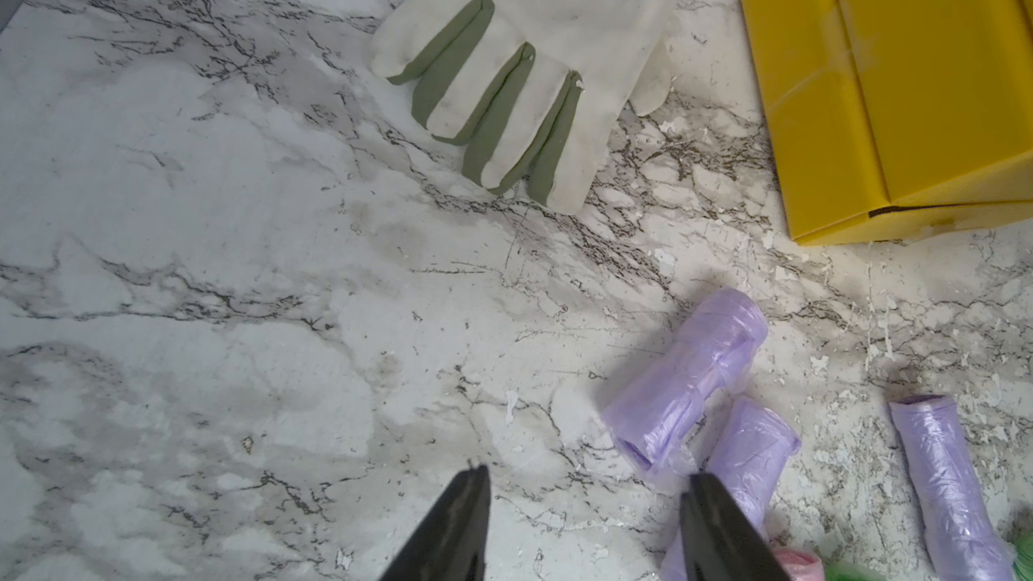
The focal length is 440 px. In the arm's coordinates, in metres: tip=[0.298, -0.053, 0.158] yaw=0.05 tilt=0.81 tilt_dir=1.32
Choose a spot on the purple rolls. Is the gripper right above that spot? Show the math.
Purple rolls: pixel (688, 384)
Spot straight below the gripper: (500, 428)
Error right in the picture ≈ 0.089 m
Error up in the picture ≈ 0.021 m
Picture right, in the arm's axes = (cos(yaw), sin(yaw)) = (cos(0.05), sin(0.05)) = (0.999, 0.050)
Picture up, in the arm's axes = (-sin(yaw), cos(yaw)) = (-0.050, 0.999)
Move = error right × picture right + error up × picture up = 0.089 × (0.999, 0.050) + 0.021 × (-0.050, 0.999) = (0.088, 0.025) m
New position = tip + move = (0.298, -0.053) + (0.088, 0.025) = (0.386, -0.028) m
Distance to move = √(0.088² + 0.025²) = 0.091 m
Lined up (within 0.02 m)? 0.091 ≥ 0.02, so no
